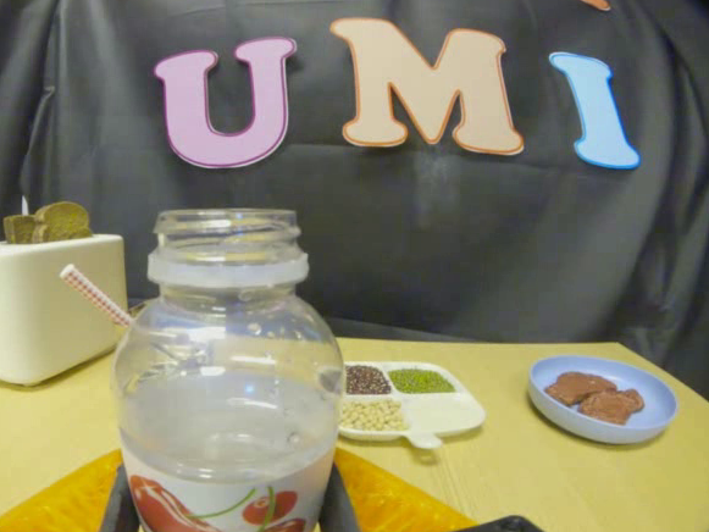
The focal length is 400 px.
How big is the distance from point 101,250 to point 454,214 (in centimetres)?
58.9

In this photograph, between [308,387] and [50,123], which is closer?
[308,387]

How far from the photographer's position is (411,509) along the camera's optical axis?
9.5 cm

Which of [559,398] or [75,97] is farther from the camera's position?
[75,97]

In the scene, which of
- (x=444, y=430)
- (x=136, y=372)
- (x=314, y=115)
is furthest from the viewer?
(x=314, y=115)

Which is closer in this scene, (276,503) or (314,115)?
(276,503)

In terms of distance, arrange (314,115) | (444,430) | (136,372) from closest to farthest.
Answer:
(136,372)
(444,430)
(314,115)

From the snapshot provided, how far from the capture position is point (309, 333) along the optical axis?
0.102 metres

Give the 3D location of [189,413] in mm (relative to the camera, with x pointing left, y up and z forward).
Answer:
(37, -40, 81)

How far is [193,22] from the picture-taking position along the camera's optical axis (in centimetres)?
71.1

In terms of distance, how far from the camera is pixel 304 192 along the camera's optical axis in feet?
2.455

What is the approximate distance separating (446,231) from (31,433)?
27.92 inches

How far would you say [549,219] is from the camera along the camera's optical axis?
70.5cm

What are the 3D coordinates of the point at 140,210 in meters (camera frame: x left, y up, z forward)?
(0.464, 0.152, 0.792)

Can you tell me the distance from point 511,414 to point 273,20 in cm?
88.8

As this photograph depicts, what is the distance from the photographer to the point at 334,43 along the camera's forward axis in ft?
2.271

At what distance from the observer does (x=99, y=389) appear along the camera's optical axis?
0.330m

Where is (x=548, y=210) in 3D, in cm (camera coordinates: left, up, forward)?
(-38.3, 12.5, 70.3)

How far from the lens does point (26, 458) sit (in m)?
0.193

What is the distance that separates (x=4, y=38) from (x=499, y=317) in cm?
144.6

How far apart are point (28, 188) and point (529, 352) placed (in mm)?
1198

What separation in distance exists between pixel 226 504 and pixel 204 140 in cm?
81.5

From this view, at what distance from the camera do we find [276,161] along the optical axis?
744mm
